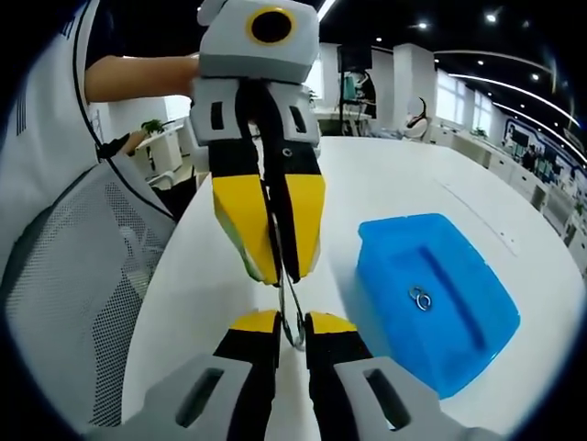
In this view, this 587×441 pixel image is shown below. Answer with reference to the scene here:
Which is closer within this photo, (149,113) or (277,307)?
(277,307)

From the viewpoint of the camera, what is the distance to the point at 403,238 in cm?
19.3

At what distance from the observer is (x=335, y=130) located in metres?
2.112

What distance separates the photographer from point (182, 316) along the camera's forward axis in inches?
5.96

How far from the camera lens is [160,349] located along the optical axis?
0.119 meters

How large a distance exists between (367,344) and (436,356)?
6.9 centimetres

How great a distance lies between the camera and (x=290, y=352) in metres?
0.131

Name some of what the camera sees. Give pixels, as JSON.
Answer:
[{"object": "tweezers", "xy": [291, 308]}]

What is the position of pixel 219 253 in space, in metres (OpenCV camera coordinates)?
(-0.092, 0.034, 0.224)

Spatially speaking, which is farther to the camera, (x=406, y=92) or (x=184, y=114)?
(x=184, y=114)

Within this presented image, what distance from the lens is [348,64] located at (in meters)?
1.367

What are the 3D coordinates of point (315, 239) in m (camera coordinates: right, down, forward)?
(0.009, 0.006, 0.083)

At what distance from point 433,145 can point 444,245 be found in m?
0.922

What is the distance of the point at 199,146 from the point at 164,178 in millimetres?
1120

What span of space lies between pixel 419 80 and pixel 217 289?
458.1cm

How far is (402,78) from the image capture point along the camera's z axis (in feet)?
8.755

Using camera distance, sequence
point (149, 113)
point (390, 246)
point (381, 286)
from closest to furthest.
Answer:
point (381, 286) < point (390, 246) < point (149, 113)

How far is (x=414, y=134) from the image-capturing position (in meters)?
1.766
